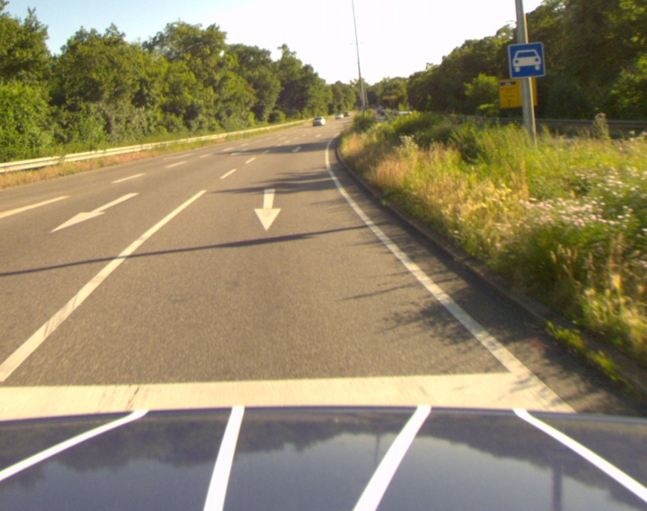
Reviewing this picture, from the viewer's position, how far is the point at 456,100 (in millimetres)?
75462

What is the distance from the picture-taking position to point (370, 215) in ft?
33.1

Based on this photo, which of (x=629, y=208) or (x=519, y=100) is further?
(x=519, y=100)

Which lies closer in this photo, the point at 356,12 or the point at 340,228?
the point at 340,228

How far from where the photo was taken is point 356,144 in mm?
22699

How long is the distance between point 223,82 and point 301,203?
55819 mm

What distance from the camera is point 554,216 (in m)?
6.67

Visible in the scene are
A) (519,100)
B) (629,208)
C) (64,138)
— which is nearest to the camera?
(629,208)

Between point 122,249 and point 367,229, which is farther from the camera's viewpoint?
point 367,229

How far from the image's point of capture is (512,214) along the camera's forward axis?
7.15 metres

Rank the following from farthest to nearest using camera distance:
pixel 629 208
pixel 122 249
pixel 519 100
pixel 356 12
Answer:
pixel 519 100
pixel 356 12
pixel 122 249
pixel 629 208

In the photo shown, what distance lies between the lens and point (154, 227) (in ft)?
29.3

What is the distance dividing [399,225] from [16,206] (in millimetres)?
9084

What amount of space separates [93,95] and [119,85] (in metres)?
2.30

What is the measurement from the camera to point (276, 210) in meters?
10.5

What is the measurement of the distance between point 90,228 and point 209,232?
2120 millimetres

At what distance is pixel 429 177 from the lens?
978 cm

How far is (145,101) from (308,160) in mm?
23588

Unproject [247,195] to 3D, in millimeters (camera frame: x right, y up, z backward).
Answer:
(-1826, 1373, -12621)

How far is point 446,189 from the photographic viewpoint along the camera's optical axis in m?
8.32

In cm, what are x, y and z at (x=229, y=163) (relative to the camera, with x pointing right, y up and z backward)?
(-404, 377, -2237)

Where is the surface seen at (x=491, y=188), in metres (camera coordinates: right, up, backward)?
(2.37, 1.03, -8.47)

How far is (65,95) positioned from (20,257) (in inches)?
1076
